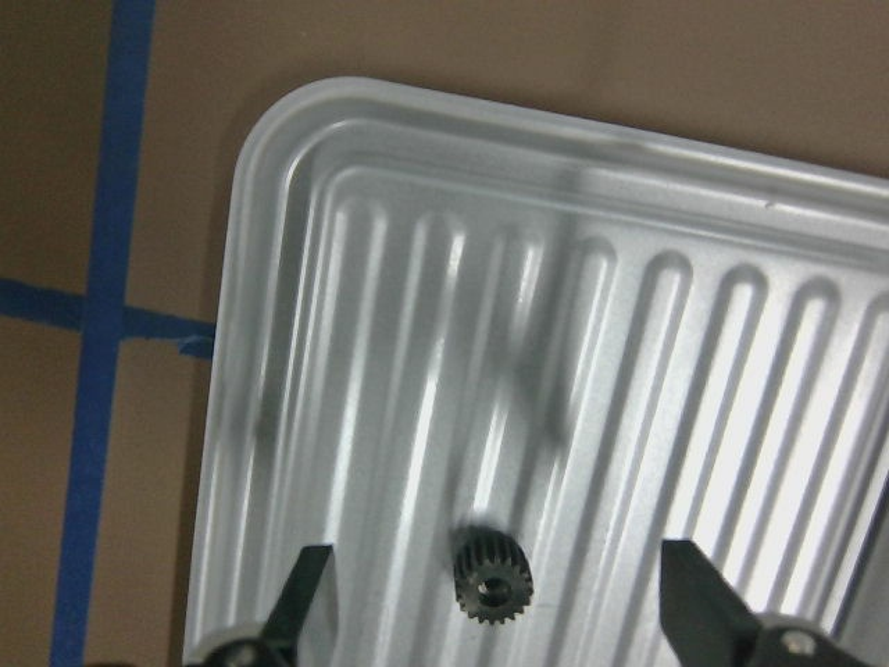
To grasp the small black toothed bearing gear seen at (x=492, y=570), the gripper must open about 2.1cm.
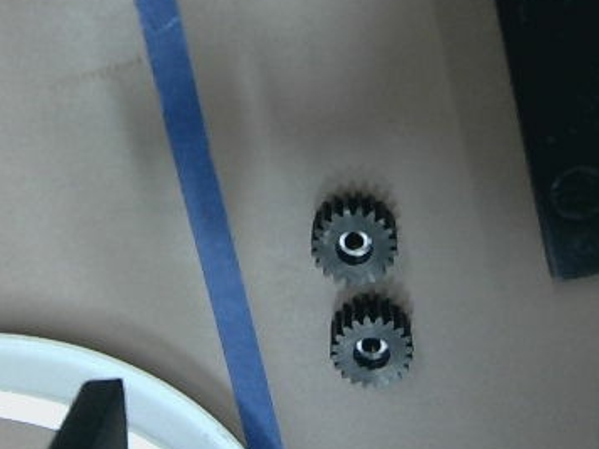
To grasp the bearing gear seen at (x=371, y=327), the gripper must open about 2.1cm.
